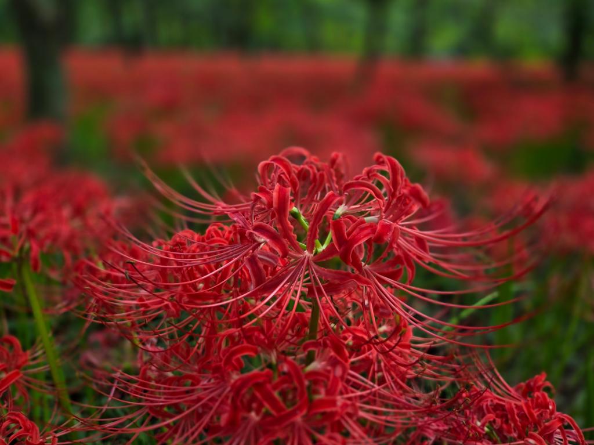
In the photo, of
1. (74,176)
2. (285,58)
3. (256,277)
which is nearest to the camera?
(256,277)

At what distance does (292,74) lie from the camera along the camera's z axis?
17.5m

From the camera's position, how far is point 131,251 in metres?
1.32

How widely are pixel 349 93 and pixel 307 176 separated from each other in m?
12.4

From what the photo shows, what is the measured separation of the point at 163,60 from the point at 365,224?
23007mm

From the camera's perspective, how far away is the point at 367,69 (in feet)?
48.0

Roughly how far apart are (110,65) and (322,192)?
20.5 meters

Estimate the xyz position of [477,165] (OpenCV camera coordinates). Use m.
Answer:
(1.52, -0.49, 4.98)

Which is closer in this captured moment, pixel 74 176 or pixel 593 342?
pixel 593 342

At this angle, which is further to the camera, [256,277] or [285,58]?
[285,58]

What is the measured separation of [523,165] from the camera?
27.0ft

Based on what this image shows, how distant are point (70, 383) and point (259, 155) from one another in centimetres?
413

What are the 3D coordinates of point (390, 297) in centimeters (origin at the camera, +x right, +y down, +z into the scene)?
(17, 13, 106)

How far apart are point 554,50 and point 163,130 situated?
2496 cm

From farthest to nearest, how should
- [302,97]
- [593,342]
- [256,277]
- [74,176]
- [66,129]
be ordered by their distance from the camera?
[302,97] → [66,129] → [74,176] → [593,342] → [256,277]

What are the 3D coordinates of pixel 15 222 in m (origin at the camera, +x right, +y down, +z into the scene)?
(-0.69, 0.00, 1.45)

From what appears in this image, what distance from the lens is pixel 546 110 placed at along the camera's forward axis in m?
10.1

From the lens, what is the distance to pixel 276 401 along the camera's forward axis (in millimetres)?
901

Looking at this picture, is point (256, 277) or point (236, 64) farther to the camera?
point (236, 64)

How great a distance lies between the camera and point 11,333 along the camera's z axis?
227 centimetres

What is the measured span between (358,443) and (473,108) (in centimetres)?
1276

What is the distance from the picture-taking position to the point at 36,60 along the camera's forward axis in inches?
257

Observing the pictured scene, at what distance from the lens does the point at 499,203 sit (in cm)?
370
